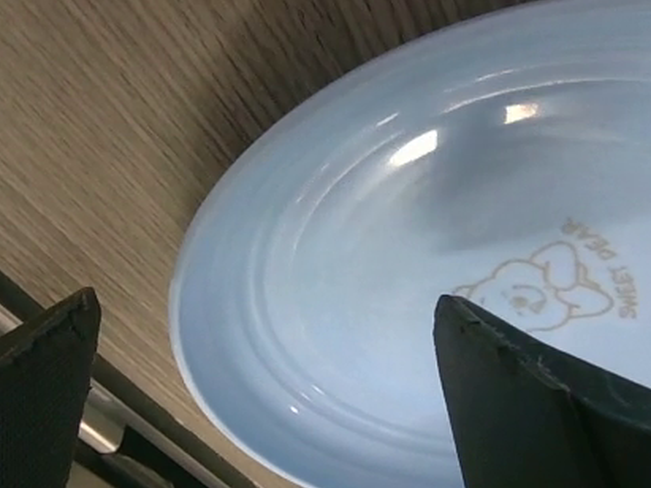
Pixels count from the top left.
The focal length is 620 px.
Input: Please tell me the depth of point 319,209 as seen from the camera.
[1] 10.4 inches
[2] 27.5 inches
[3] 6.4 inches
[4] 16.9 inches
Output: [3]
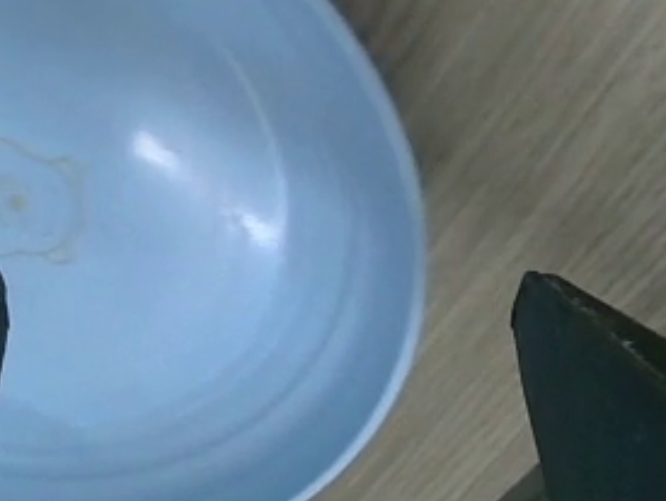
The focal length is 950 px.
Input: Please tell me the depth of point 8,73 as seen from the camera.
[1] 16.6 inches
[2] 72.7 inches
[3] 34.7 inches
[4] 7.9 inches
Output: [4]
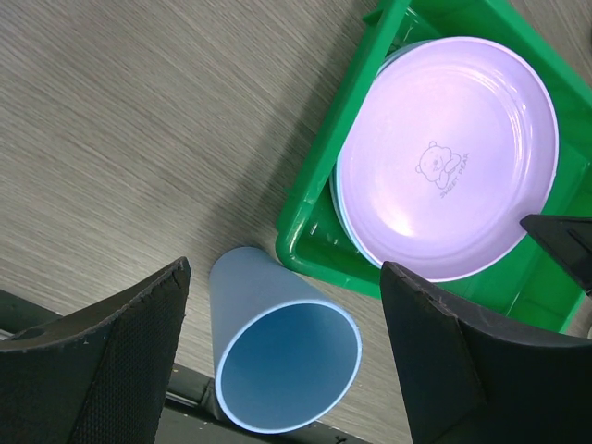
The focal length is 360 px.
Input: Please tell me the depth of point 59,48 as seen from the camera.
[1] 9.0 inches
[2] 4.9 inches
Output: [1]
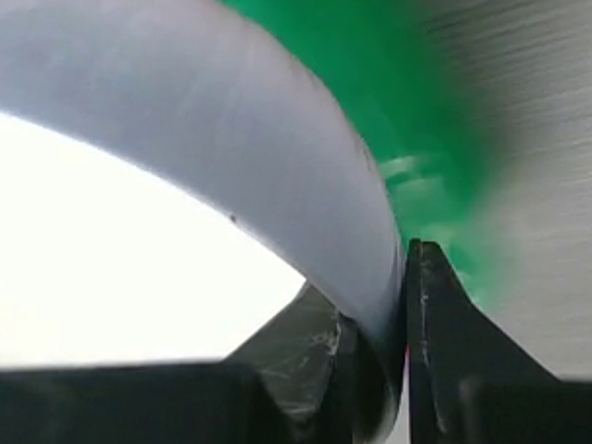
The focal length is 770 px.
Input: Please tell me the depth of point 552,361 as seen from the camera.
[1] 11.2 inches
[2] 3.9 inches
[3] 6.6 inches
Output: [1]
